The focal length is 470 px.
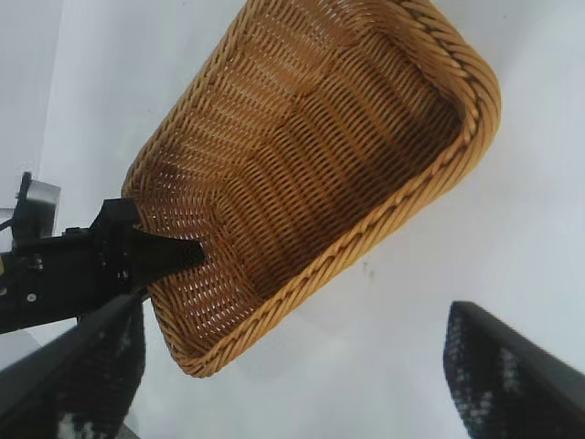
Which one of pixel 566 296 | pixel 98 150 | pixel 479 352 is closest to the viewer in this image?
pixel 479 352

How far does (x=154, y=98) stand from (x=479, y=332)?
0.47 meters

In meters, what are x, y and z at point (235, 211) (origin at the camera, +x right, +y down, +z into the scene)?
(-0.048, 0.003, 0.420)

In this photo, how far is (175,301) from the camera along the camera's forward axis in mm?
360

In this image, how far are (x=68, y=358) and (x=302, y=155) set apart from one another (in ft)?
0.99

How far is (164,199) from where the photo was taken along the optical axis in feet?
1.29

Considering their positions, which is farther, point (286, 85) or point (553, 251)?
point (286, 85)

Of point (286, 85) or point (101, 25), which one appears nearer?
point (286, 85)

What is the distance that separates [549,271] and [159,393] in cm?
39.5

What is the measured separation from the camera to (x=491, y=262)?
29.1 cm

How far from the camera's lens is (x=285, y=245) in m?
0.39

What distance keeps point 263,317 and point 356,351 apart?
0.10 metres

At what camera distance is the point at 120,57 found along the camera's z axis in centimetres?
55.1

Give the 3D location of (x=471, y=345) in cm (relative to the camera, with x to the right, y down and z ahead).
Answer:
(4.1, 3.1, 10.9)

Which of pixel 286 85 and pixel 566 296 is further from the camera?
pixel 286 85

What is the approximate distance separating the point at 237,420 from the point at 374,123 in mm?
284

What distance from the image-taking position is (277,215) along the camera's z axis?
39.2 cm

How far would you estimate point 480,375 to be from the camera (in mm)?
105

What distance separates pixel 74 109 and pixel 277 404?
1.471 feet

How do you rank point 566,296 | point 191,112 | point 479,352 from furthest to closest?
point 191,112, point 566,296, point 479,352

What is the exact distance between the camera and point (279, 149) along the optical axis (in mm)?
392

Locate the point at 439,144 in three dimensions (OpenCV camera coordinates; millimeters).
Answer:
(96, -41, 307)

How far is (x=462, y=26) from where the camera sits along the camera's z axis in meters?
0.30
